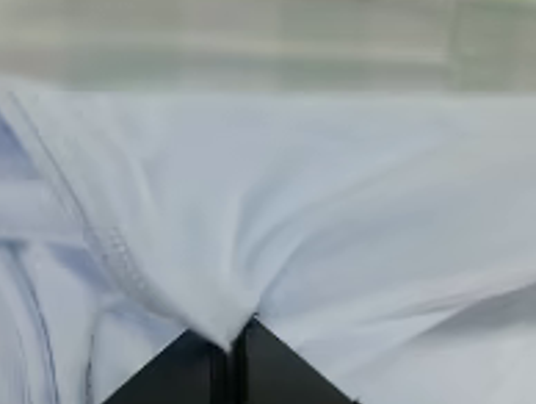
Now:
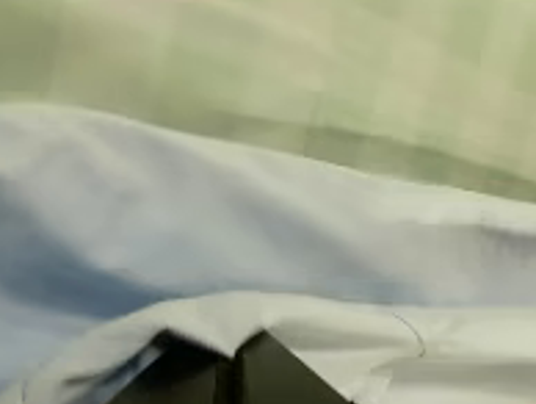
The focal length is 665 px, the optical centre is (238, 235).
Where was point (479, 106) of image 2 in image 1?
out of view
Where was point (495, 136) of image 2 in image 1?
out of view
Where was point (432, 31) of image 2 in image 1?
out of view
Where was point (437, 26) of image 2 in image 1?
out of view
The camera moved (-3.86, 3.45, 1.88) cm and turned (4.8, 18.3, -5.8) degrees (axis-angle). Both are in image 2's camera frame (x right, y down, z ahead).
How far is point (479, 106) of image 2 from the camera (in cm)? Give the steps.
Match in image 1: out of view, so can't triangulate
Depth ≈ 36.9 cm
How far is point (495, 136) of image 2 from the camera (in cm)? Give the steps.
Match in image 1: out of view, so can't triangulate
Depth ≈ 38.8 cm
